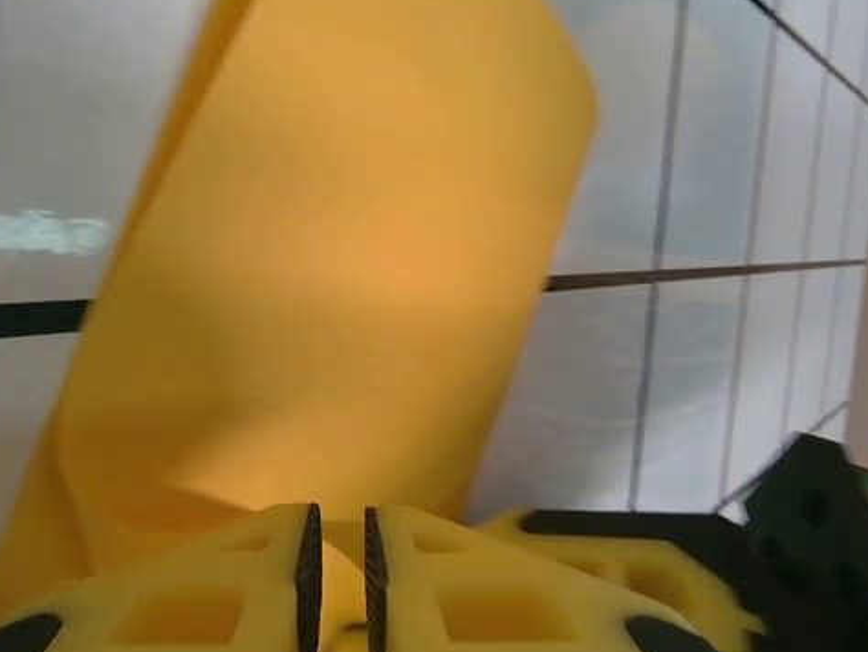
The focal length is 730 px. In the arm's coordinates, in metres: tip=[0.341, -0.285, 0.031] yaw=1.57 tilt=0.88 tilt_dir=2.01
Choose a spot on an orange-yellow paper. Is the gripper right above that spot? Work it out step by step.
Orange-yellow paper: at (306, 325)
Where the gripper would land: (235, 488)
Offset right in the picture: about 0.014 m
Offset up in the picture: about 0.024 m
Picture right, in the arm's axes = (cos(yaw), sin(yaw)) = (cos(1.57), sin(1.57)) = (0.001, 1.000)
Picture up, in the arm's axes = (-sin(yaw), cos(yaw)) = (-1.000, 0.001)
Move = offset right * picture right + offset up * picture up = 0.014 * (0.001, 1.000) + 0.024 * (-1.000, 0.001) = (-0.024, 0.014) m
Goal = tip + move = (0.341, -0.285) + (-0.024, 0.014) = (0.317, -0.271) m
Length of the move = sqrt((-0.024)^2 + 0.014^2) = 0.028 m
Lined up (within 0.02 m)? 0.028 >= 0.02, so no
